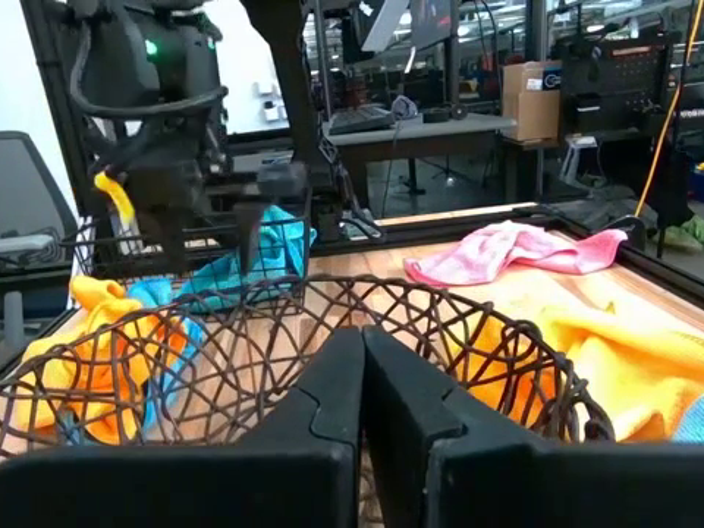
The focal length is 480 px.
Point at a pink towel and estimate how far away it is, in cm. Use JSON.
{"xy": [508, 242], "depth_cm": 66.6}
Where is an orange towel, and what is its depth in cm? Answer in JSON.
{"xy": [651, 367], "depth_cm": 33.6}
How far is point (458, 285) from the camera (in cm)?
61.4
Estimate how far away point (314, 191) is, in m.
0.745
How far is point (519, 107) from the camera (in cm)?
266.5
